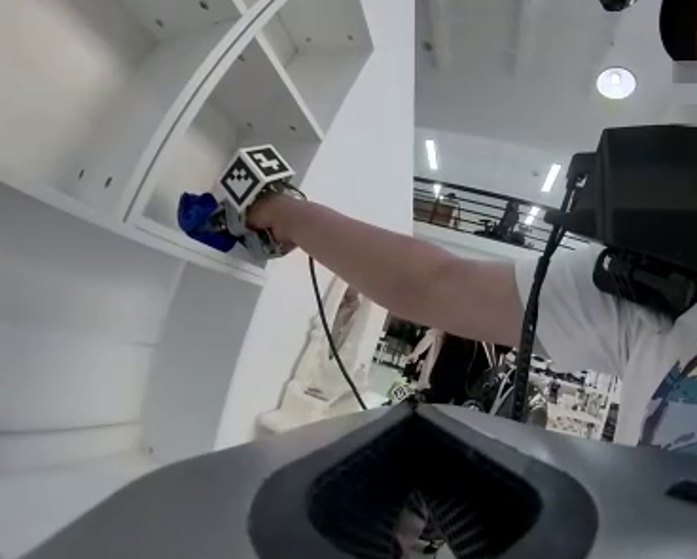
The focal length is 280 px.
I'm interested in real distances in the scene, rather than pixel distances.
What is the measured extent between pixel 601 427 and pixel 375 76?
17.682 feet

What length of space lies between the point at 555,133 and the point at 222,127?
18.379 ft

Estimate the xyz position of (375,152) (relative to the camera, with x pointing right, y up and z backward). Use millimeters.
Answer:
(123, 648, -1381)

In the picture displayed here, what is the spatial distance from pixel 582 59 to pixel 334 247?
17.487ft

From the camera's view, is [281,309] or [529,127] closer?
[281,309]

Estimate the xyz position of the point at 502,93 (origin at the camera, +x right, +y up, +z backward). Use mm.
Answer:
(2557, 3293, -3931)

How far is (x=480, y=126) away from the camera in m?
4.575

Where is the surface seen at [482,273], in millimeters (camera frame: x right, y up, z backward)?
(158, 6, -315)

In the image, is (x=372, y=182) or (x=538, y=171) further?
(x=538, y=171)

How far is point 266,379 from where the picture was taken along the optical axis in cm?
108.8

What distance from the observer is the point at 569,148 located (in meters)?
3.915

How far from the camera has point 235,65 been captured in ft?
1.367

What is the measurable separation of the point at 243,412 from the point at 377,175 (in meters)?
1.263

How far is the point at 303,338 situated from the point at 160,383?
0.696 meters

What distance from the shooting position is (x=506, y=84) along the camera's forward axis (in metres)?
3.770

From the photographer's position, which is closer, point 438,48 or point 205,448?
point 205,448

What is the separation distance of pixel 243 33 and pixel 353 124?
86.2 cm

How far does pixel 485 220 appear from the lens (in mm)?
4463

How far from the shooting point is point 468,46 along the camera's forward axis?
3564mm

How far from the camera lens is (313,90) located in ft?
2.031

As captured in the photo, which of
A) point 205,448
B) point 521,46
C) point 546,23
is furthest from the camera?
point 521,46

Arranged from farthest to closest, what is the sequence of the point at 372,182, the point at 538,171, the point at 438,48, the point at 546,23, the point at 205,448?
the point at 538,171
the point at 438,48
the point at 546,23
the point at 372,182
the point at 205,448

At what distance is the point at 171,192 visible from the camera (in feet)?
1.889
